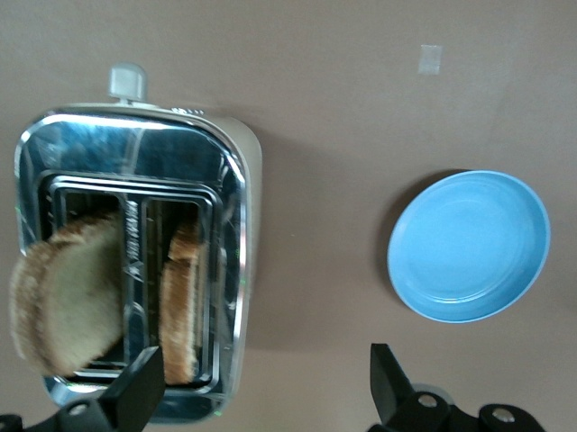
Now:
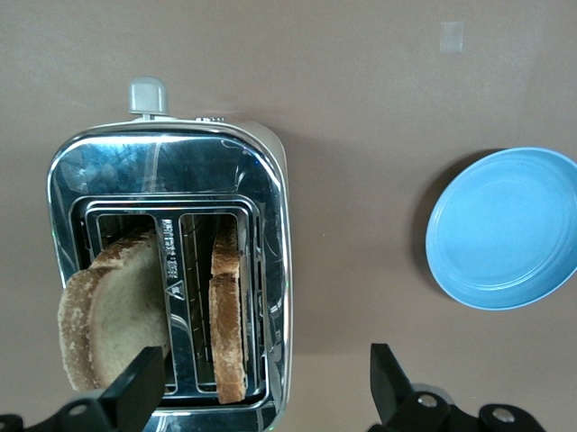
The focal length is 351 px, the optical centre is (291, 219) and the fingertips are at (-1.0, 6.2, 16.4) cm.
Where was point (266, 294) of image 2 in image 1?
[224, 284]
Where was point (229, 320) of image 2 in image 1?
[181, 302]
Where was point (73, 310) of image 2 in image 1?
[27, 279]
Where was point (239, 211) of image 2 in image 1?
[202, 201]
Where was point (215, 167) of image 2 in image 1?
[182, 157]
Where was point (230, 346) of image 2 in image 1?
[178, 328]
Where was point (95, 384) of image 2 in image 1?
[43, 354]
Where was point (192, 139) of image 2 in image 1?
[164, 128]
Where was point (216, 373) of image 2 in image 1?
[164, 353]
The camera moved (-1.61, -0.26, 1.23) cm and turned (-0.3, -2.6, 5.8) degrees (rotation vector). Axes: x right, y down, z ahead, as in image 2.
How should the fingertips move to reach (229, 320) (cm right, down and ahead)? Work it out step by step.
Same point in image 1: (181, 302)
Lens distortion: small
With the camera's turn undone = (181, 302) rotated by (0.3, 2.6, -5.8) degrees = (207, 309)
Disparity in x = 207 − 229 = -22 px
Pixels from centre = 207 − 291 = -84 px
Depth = (focal length × move right − pixels from centre × move ahead) ÷ disparity = (351 × (-1.61) − (-84) × 1.23) ÷ (-22) = (-565.11 − (-103.32)) ÷ (-22) = -461.79 ÷ (-22) = 21.0 cm
Right of the camera = (x − centre x) × depth ÷ focal length = (229 − 291) × 21.0 ÷ 351 = -3.7 cm
Down from the camera = (y − centre y) × depth ÷ focal length = (320 − 219) × 21.0 ÷ 351 = 6.0 cm
Offset = (right, down, depth) − fingertips = (-3.7, 6.0, 21.0) − (-1.0, 6.2, 16.4) = (-2.7, -0.2, 4.6) cm
Is that point where the fingertips would close? no
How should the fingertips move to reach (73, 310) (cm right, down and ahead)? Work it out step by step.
Same point in image 1: (27, 279)
Lens distortion: small
With the camera's turn undone = (27, 279) rotated by (0.3, 2.6, -5.8) degrees = (58, 300)
Disparity in x = 58 − 73 = -15 px
Pixels from centre = 58 − 291 = -233 px
Depth = (focal length × move right − pixels from centre × move ahead) ÷ disparity = (351 × (-1.61) − (-233) × 1.23) ÷ (-15) = (-565.11 − (-286.59)) ÷ (-15) = -278.52 ÷ (-15) = 18.6 cm
Right of the camera ≈ -11.8 cm
Down from the camera ≈ 4.9 cm
Offset = (right, down, depth) − fingertips = (-11.8, 4.9, 18.6) − (-1.0, 6.2, 16.4) = (-10.8, -1.3, 2.2) cm
Is that point where the fingertips would close? no
